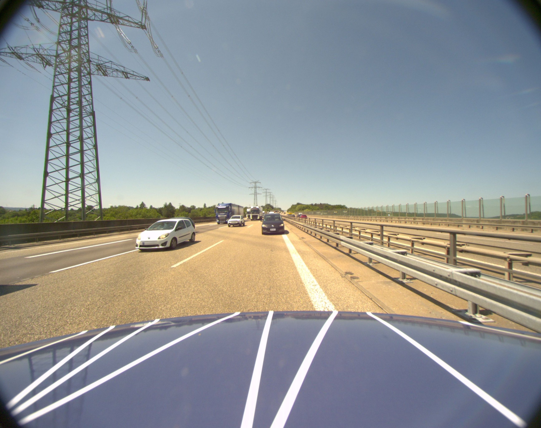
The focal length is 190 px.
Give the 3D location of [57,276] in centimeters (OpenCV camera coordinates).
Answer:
(-658, 185, 585)

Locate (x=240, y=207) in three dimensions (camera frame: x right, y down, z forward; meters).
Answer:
(-7.54, -2.06, 45.87)

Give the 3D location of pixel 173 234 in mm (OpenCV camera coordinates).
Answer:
(-4839, 901, 9388)

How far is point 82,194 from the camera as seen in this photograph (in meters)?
37.4

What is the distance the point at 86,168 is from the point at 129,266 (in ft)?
156

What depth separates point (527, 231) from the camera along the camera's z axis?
17.9 meters

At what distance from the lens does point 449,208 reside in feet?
84.6

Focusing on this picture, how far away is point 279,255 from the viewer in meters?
7.75

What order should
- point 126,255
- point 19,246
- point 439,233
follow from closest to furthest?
point 126,255
point 19,246
point 439,233

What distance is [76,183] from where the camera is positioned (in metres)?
41.9

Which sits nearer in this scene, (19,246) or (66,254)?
(66,254)

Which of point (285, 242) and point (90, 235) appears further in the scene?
point (90, 235)

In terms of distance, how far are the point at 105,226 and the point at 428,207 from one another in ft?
140

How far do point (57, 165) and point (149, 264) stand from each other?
48.6 m

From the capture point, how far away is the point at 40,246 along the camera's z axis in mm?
12080

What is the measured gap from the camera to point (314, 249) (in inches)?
329

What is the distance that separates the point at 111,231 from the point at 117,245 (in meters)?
8.17

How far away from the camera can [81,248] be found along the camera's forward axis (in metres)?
11.4

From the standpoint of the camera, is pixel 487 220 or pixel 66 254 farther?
pixel 487 220

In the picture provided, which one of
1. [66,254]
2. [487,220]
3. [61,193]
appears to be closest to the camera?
[66,254]

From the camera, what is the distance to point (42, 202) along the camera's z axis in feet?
117

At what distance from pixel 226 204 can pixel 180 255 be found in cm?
2747

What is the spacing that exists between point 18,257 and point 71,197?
39159 mm
